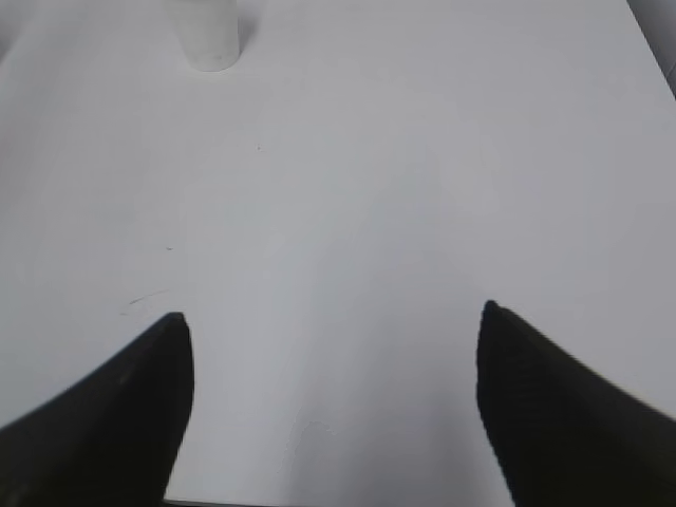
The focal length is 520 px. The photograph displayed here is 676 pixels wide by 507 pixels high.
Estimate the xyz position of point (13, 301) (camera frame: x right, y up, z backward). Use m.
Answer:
(-0.230, -0.047, -0.368)

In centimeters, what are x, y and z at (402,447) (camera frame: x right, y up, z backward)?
(3.7, -12.6, -30.9)

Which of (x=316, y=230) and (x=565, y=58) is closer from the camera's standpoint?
(x=316, y=230)

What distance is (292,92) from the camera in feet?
1.619

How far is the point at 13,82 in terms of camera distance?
0.503m

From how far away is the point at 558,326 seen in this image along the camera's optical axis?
351mm

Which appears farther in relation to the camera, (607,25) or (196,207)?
(607,25)

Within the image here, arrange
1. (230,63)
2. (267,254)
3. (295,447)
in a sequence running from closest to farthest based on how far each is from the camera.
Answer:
(295,447), (267,254), (230,63)

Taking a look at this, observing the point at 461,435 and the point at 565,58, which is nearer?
the point at 461,435

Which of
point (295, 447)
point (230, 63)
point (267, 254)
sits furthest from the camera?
point (230, 63)

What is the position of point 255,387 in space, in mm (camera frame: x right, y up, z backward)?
(-54, -98, -332)

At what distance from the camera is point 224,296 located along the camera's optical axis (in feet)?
1.212

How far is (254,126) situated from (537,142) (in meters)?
0.250

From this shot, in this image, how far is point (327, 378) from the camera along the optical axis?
33.4 centimetres

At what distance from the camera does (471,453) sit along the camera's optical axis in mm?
306

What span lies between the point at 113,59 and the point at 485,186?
1.260ft

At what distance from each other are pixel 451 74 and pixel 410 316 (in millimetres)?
266

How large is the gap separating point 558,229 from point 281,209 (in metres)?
0.214

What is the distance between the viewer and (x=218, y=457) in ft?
1.010

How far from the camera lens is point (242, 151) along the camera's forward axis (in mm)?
450

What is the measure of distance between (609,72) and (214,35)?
0.378m

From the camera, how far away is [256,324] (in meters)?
0.356

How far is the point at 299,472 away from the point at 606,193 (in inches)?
12.36
